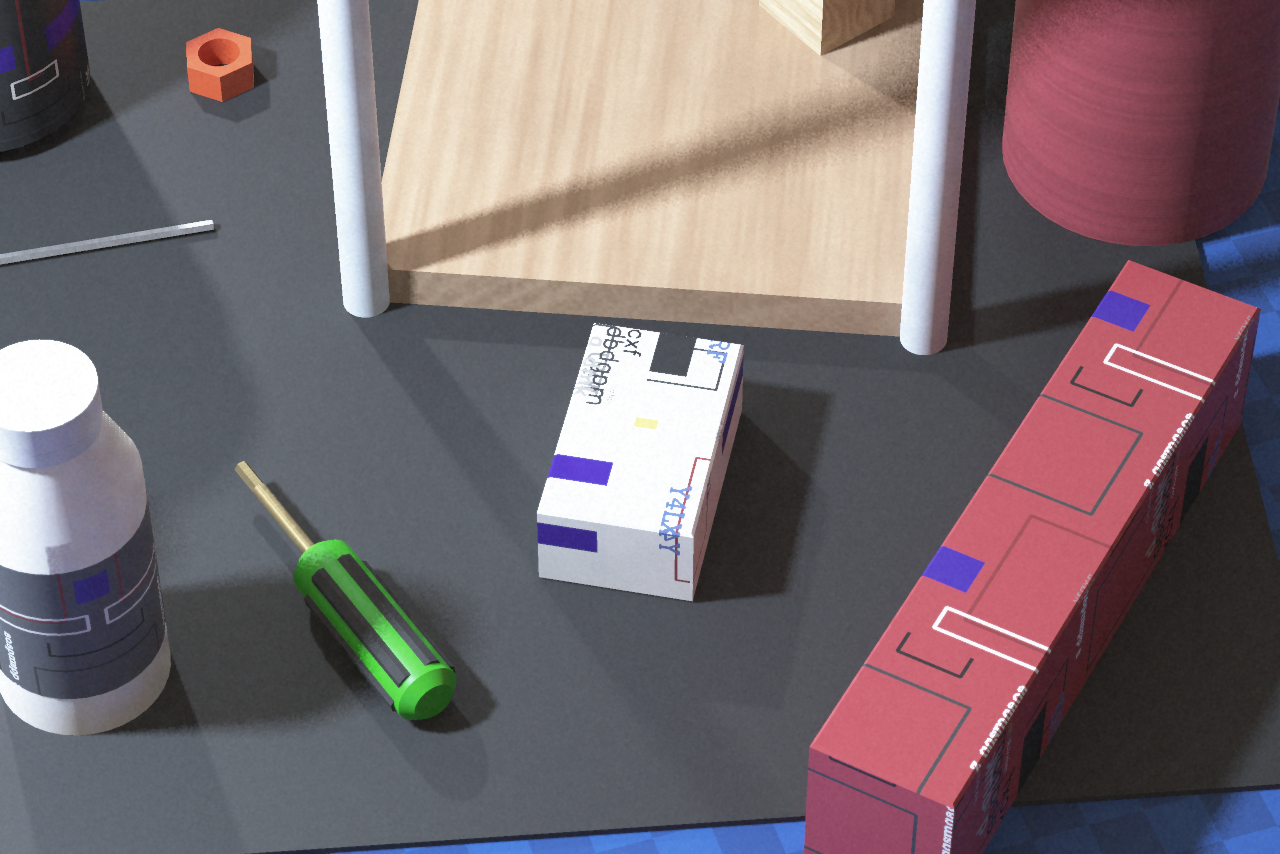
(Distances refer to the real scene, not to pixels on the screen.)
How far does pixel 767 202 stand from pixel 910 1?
0.098 metres

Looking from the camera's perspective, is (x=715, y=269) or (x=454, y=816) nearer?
(x=454, y=816)

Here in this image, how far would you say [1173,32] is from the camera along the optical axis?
1.014m

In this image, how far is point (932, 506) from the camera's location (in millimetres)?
1006

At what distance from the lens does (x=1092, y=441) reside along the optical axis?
0.960m

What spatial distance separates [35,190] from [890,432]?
10.37 inches

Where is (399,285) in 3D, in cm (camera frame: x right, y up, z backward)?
(-6.8, 4.0, -105.3)

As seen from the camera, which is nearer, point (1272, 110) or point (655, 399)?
point (655, 399)

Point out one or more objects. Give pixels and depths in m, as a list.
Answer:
- box (1033, 576): 0.929 m
- bottle (73, 551): 0.903 m

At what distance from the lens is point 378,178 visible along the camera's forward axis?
3.348 feet

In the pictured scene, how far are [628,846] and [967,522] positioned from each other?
118 mm

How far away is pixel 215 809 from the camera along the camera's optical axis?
938 mm

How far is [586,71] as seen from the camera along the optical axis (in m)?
1.105

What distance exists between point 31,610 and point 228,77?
24.4 centimetres

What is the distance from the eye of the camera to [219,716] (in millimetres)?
958

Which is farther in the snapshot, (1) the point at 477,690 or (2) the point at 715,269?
(2) the point at 715,269

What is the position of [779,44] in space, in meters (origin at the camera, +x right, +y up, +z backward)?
(0.042, 0.114, -1.113)

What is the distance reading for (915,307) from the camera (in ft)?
3.385
